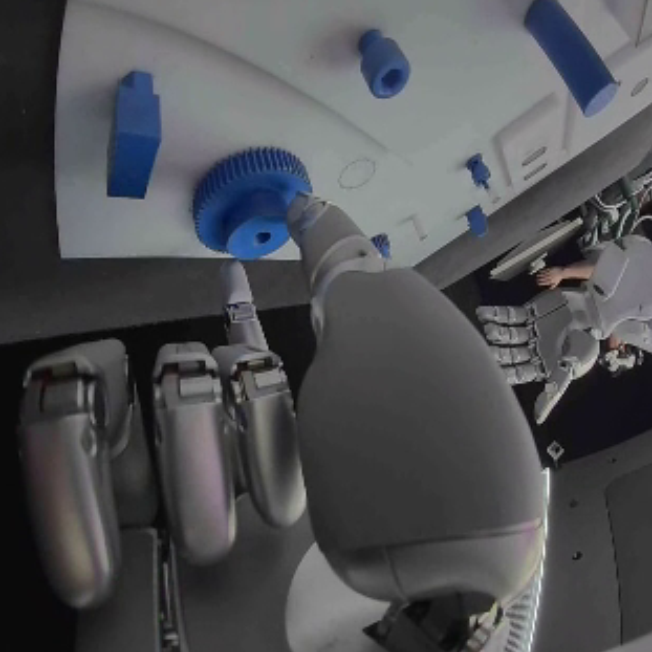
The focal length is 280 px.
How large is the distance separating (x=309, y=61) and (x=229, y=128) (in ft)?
0.135

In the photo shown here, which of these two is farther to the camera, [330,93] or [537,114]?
[537,114]

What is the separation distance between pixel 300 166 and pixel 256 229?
0.032 m

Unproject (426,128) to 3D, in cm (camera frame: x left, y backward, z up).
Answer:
(-4.9, -11.8, 7.5)

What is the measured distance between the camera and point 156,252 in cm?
13.9

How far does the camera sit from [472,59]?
87mm

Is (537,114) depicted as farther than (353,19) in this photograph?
Yes

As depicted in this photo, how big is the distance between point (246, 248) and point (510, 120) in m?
0.183

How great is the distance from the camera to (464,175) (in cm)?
19.8

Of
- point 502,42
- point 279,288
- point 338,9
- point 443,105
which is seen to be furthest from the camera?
point 279,288

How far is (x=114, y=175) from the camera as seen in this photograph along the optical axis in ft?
0.195

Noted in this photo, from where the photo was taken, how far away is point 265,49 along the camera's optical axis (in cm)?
6.1

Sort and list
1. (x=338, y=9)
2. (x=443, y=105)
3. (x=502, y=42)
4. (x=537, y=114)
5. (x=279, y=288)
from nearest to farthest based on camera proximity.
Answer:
(x=338, y=9) → (x=502, y=42) → (x=443, y=105) → (x=537, y=114) → (x=279, y=288)

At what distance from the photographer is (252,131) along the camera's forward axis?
0.326 ft

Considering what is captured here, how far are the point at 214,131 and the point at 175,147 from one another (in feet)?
0.054

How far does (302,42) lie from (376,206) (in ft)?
0.456

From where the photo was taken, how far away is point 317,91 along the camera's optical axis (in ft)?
0.264

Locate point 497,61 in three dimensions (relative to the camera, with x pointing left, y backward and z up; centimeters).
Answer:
(-7.8, -9.1, 9.4)

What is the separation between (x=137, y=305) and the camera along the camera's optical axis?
18.2cm

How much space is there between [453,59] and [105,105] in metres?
0.125

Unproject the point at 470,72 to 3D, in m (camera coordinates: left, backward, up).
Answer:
(-0.064, -0.094, 0.087)

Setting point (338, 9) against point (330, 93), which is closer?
point (338, 9)

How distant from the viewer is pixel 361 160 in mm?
142
